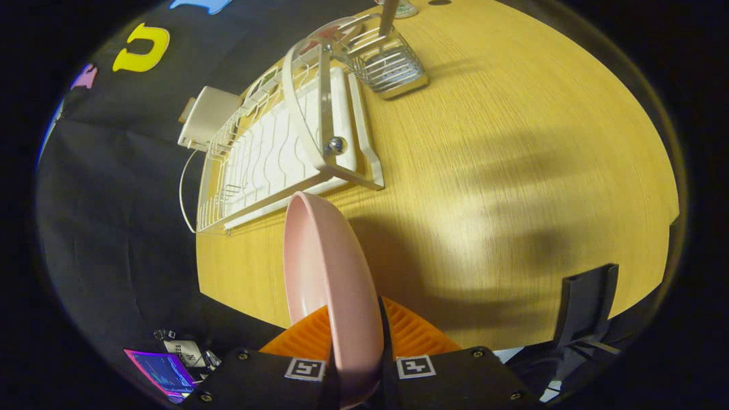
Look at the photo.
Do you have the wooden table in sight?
Yep
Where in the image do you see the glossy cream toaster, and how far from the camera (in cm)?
Glossy cream toaster not visible
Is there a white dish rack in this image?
Yep
